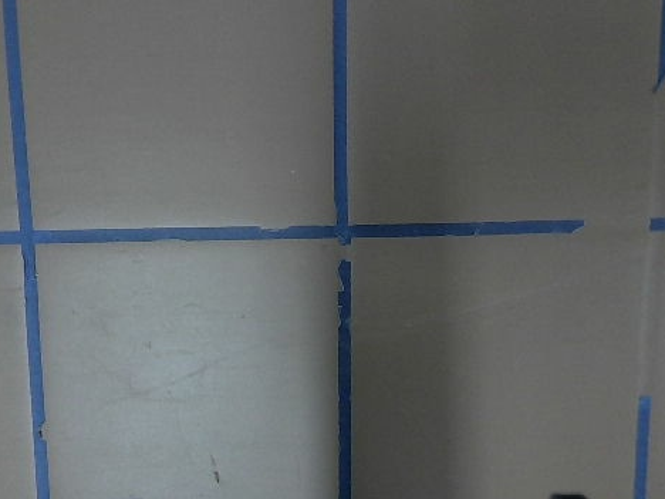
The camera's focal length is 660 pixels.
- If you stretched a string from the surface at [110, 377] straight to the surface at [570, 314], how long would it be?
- Around 36.3 centimetres.
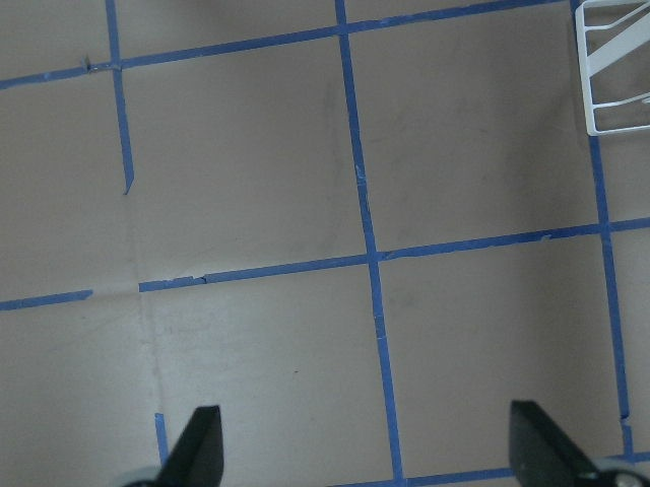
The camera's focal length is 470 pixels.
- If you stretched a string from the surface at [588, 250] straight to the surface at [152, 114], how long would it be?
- Around 47.3 centimetres.
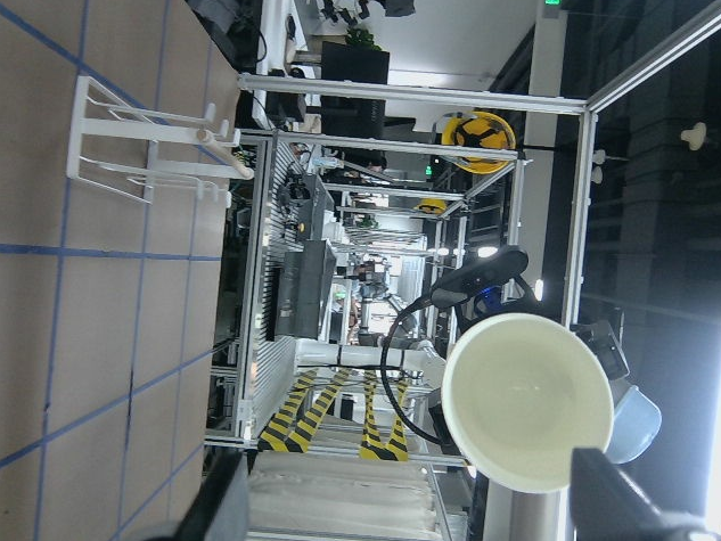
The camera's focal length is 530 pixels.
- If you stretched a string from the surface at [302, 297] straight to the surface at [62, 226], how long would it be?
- Around 154.6 centimetres.
